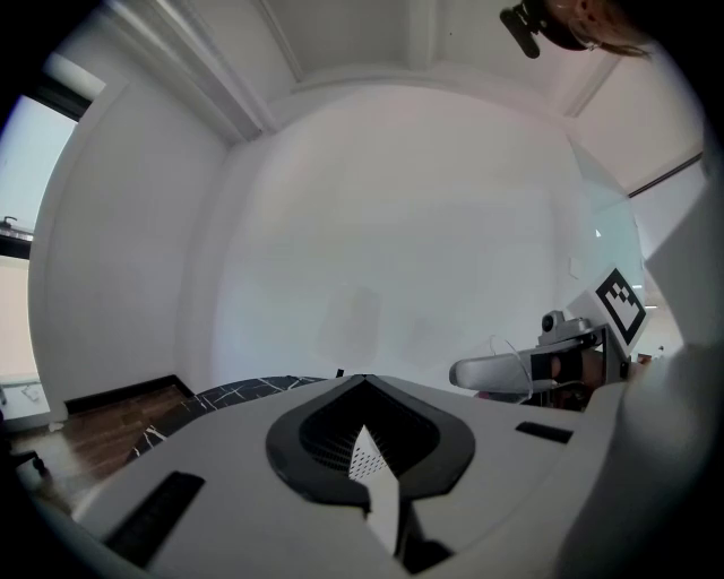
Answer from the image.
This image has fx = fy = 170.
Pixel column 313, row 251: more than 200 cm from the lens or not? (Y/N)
N
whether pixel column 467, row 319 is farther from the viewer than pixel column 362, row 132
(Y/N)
N
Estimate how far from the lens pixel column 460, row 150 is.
63.7 cm
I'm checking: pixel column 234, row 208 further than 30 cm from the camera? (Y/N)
Y
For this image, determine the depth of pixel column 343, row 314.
37.4 cm
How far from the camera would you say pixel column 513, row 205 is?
58.8 cm
